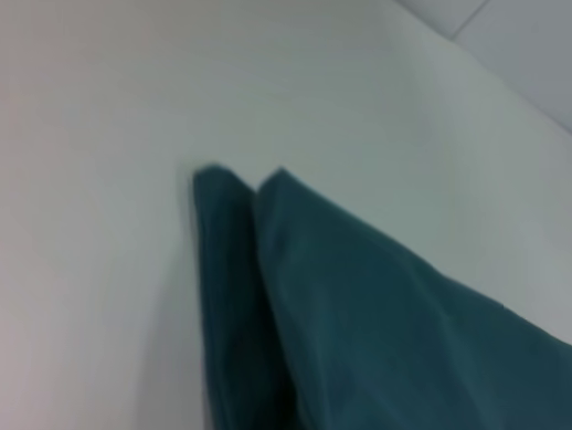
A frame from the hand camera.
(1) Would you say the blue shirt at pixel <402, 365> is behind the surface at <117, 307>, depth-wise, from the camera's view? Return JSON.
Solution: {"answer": true}
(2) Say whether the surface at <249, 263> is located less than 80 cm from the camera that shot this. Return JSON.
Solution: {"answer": true}
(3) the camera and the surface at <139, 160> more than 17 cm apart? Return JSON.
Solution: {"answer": true}
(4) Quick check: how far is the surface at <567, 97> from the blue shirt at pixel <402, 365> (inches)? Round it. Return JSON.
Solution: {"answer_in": 38}
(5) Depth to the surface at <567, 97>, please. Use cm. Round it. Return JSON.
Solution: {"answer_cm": 118}
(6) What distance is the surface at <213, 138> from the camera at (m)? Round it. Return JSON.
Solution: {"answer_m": 0.41}
